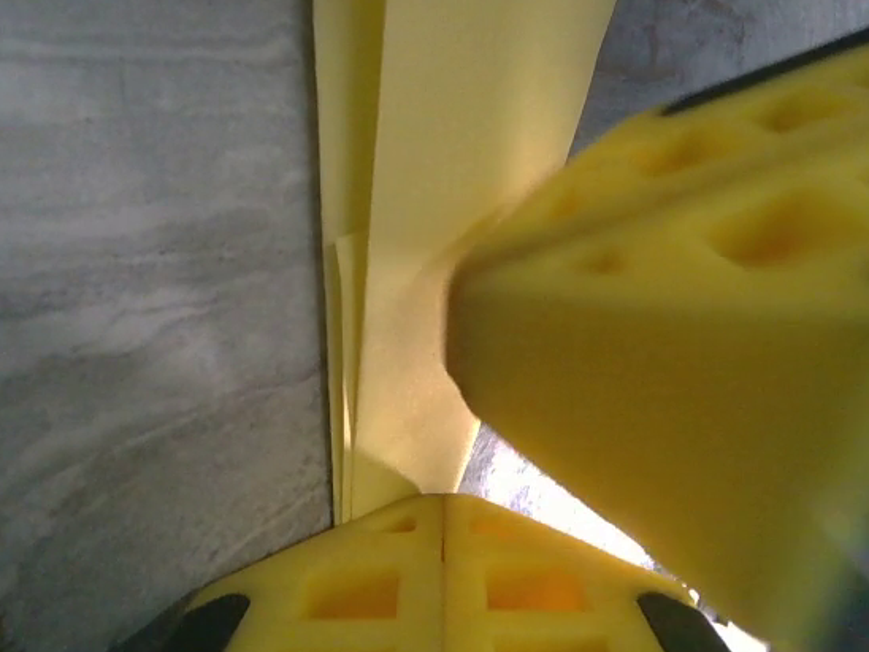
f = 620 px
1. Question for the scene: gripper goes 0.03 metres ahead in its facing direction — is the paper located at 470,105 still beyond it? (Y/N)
N.
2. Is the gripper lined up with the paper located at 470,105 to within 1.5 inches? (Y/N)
N.
